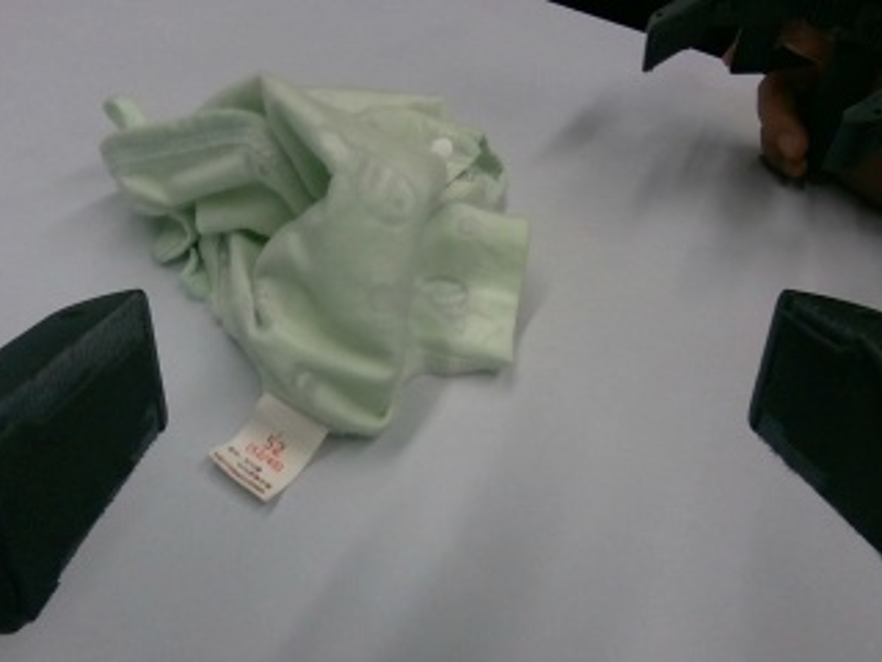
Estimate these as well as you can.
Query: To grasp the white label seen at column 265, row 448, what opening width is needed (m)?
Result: 0.025 meters
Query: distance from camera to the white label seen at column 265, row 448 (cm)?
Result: 15.6 centimeters
